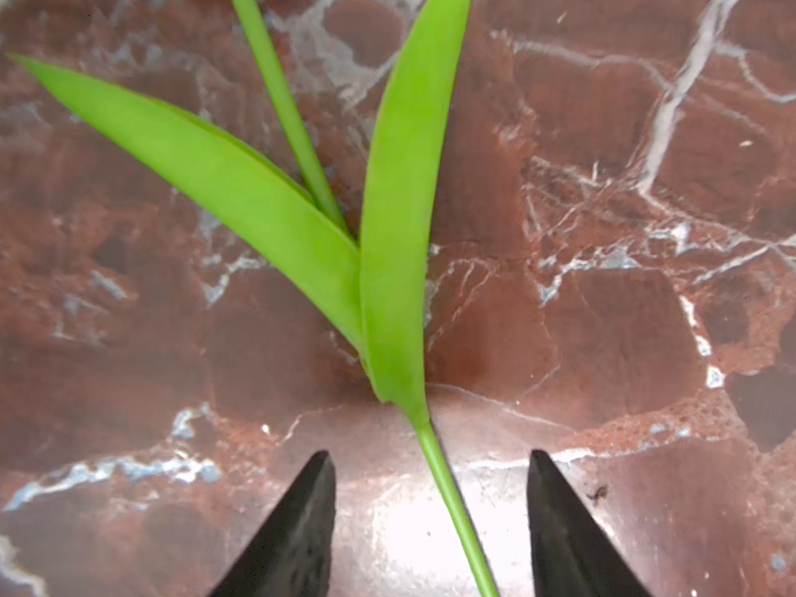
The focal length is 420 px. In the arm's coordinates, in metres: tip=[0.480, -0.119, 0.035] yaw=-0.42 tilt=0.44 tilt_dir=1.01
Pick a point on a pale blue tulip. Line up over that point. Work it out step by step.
Pale blue tulip: at (398, 200)
Where the gripper would land: (419, 432)
Gap right in the picture ≈ -0.005 m
Gap up in the picture ≈ 0.058 m
Picture right, in the arm's axes = (cos(yaw), sin(yaw)) = (cos(-0.42), sin(-0.42)) = (0.913, -0.408)
Picture up, in the arm's axes = (-sin(yaw), cos(yaw)) = (0.408, 0.913)
Move = gap right × picture right + gap up × picture up = -0.005 × (0.913, -0.408) + 0.058 × (0.408, 0.913) = (0.019, 0.055) m
Goal = tip + move = (0.480, -0.119) + (0.019, 0.055) = (0.499, -0.064) m
Length of the move = √(0.019² + 0.055²) = 0.058 m
Lined up before moving (within 0.02 m)? 0.058 ≥ 0.02, so no
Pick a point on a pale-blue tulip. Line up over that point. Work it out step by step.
Pale-blue tulip: at (395, 252)
Where the gripper would land: (419, 432)
Gap right in the picture ≈ -0.006 m
Gap up in the picture ≈ 0.047 m
Picture right, in the arm's axes = (cos(yaw), sin(yaw)) = (cos(-0.42), sin(-0.42)) = (0.913, -0.408)
Picture up, in the arm's axes = (-sin(yaw), cos(yaw)) = (0.408, 0.913)
Move = gap right × picture right + gap up × picture up = -0.006 × (0.913, -0.408) + 0.047 × (0.408, 0.913) = (0.014, 0.045) m
Goal = tip + move = (0.480, -0.119) + (0.014, 0.045) = (0.494, -0.074) m
Length of the move = √(0.014² + 0.045²) = 0.047 m
Lined up before moving (within 0.02 m)? 0.047 ≥ 0.02, so no
